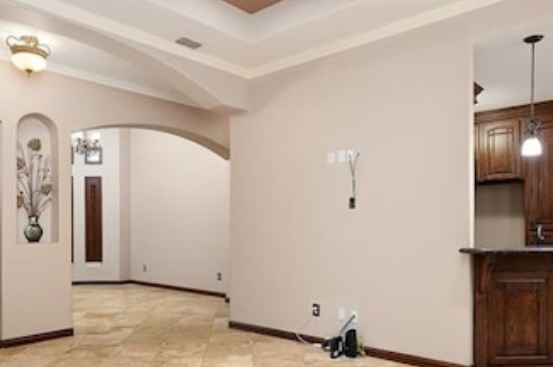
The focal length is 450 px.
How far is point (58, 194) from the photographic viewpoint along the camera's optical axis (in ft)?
16.5

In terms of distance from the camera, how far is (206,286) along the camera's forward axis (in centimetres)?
824

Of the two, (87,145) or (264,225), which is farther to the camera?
(87,145)

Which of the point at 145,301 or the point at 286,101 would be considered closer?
the point at 286,101

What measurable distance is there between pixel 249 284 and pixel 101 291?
4790mm

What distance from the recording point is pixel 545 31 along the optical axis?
3902mm

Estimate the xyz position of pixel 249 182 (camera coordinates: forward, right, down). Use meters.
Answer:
(5.35, -0.33, 0.02)

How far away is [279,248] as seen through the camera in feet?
16.3

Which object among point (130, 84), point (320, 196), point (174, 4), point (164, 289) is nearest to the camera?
point (174, 4)

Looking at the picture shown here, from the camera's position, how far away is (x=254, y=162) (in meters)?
5.33

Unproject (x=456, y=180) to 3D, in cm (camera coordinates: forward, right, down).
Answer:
(378, 150, 0)

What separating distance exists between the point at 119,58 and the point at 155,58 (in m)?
0.61

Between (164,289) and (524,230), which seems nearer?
(524,230)

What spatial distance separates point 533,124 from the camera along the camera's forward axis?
14.2ft

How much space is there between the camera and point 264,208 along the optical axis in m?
5.17

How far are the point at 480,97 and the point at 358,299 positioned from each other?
10.6 ft

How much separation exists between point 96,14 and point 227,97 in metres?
1.66

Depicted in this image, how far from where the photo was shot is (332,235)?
4541mm

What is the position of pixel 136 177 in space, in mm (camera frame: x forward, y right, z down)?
(9960, -3136, -88)

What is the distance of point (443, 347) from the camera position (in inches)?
146

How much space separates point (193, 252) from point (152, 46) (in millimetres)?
5061

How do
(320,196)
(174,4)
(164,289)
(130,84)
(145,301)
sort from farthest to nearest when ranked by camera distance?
(164,289) → (145,301) → (130,84) → (320,196) → (174,4)

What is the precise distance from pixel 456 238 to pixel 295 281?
5.85 feet
